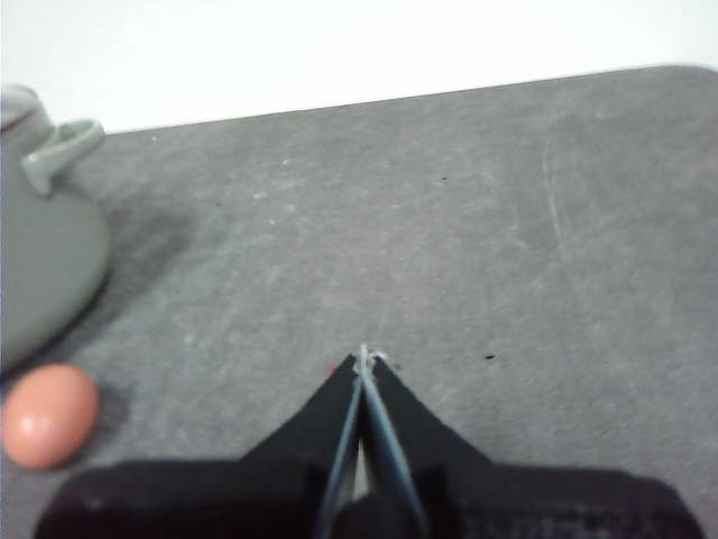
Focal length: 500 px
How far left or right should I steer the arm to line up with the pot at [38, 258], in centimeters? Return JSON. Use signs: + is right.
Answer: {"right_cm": -19.9}
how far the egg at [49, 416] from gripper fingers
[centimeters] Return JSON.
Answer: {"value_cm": 20.1}
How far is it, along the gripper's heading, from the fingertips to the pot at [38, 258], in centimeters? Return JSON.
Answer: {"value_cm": 17.4}
